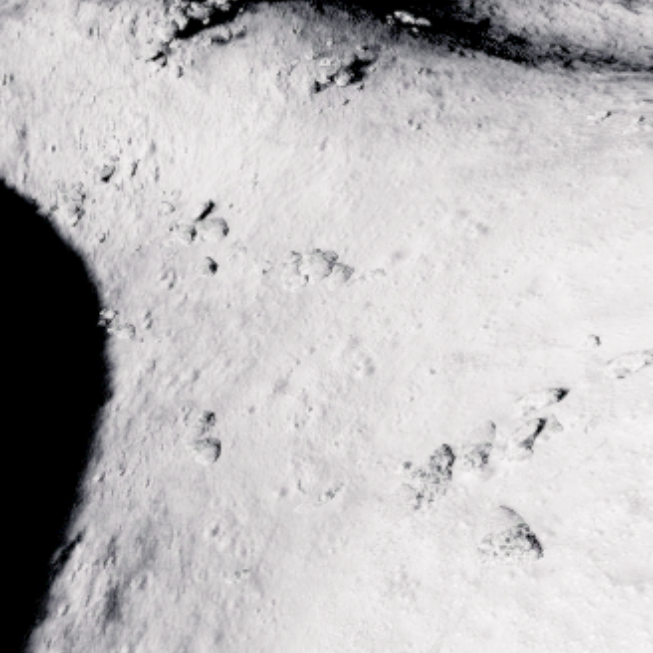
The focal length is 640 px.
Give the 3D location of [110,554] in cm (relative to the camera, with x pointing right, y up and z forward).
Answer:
(-662, -701, 1917)

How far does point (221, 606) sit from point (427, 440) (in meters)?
6.76

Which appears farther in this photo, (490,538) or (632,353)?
(632,353)

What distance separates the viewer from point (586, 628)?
9610 millimetres

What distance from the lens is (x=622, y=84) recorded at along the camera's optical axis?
34673 millimetres

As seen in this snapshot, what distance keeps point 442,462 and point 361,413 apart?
5137mm

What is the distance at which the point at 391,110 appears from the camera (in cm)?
3920

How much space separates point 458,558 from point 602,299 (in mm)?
9045

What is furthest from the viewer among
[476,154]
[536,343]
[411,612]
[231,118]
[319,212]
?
[231,118]

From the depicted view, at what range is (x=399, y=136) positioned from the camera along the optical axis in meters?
36.7

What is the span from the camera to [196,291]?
1314 inches

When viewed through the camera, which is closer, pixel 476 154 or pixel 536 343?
pixel 536 343

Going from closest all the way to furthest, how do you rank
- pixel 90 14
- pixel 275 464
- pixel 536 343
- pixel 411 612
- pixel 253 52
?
pixel 411 612 < pixel 536 343 < pixel 275 464 < pixel 253 52 < pixel 90 14

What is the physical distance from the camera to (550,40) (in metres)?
49.2

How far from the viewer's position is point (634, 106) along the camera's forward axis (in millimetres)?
30078

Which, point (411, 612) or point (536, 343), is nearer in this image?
point (411, 612)

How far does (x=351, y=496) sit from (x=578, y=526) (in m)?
6.61

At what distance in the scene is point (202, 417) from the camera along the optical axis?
79.7 ft

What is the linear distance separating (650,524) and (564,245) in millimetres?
13021

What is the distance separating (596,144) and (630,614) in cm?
2260

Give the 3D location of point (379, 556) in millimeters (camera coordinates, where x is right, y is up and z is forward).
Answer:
(1192, -5211, 14172)

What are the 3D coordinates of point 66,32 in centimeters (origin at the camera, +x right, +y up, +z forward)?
(-1958, 2202, 4887)

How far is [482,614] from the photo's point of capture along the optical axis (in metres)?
11.2
